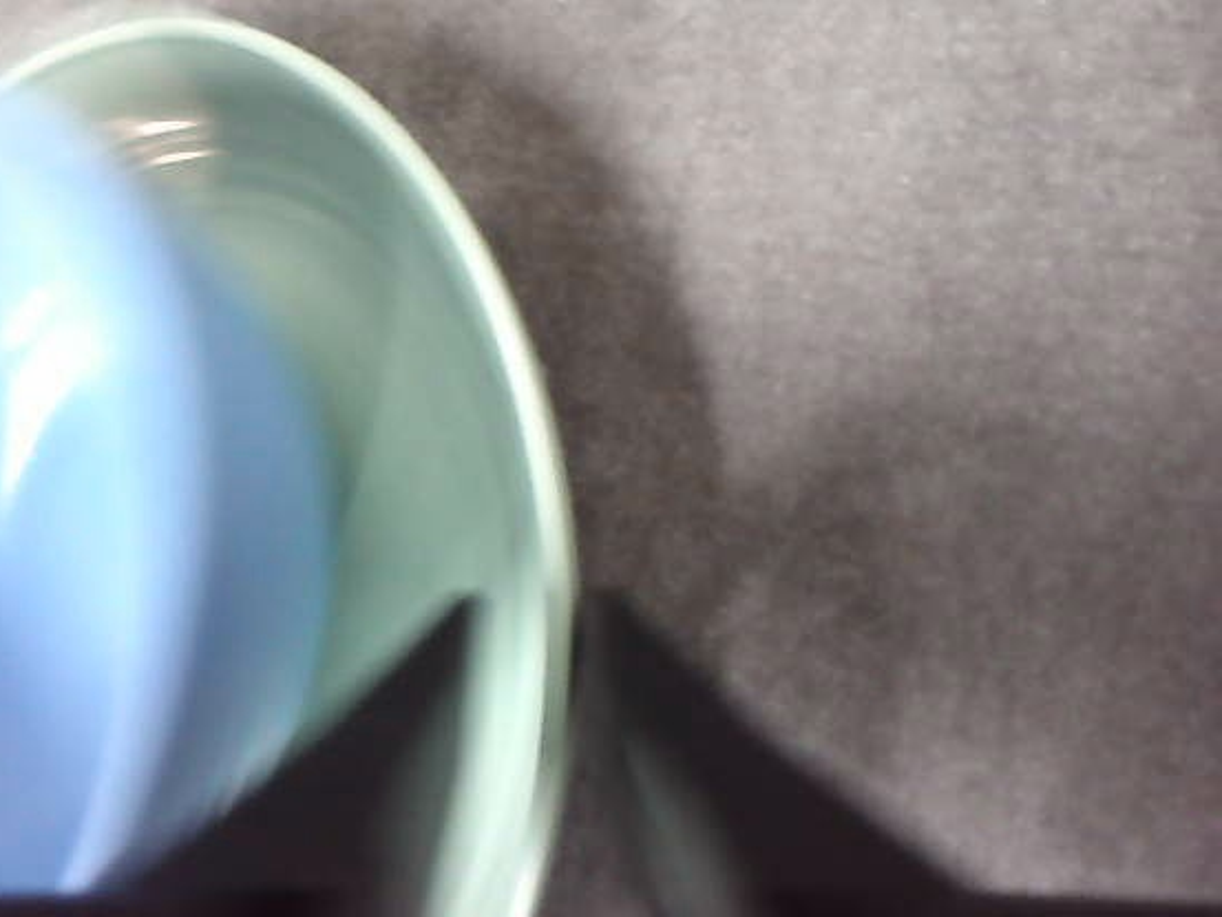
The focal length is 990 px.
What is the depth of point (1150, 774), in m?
0.108
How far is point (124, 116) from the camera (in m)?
0.163
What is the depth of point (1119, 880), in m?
0.108
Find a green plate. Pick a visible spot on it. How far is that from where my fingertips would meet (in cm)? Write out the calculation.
Where the fingertips would meet: pixel (540, 622), depth ≈ 12.3 cm
Green plate: pixel (277, 160), depth ≈ 15.6 cm
Ahead = object depth - fingertip depth = 15.6 - 12.3 = 3.3 cm
Right of the fingertips ≈ -4.1 cm
Down from the fingertips ≈ -6.5 cm
Straight-line distance = √(ahead² + right² + down²) = √(3.3² + (-4.1)² + (-6.5)²) = 8.4 cm
